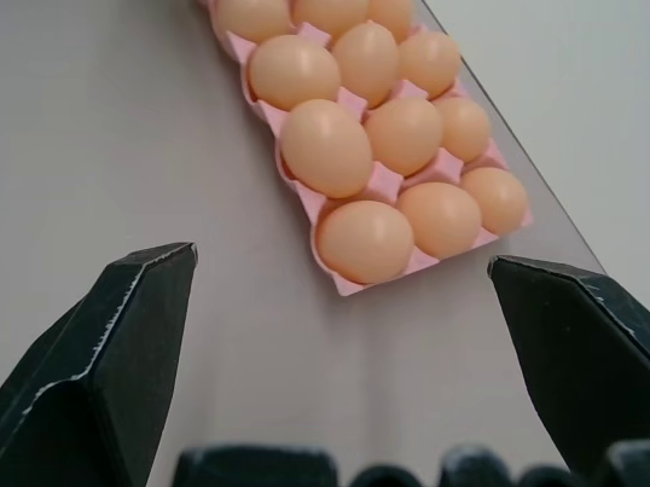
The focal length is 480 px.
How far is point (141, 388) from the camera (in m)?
0.070
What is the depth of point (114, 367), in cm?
6.1
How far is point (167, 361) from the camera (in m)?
0.083
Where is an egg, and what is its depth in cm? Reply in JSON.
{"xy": [365, 235], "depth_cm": 21.3}
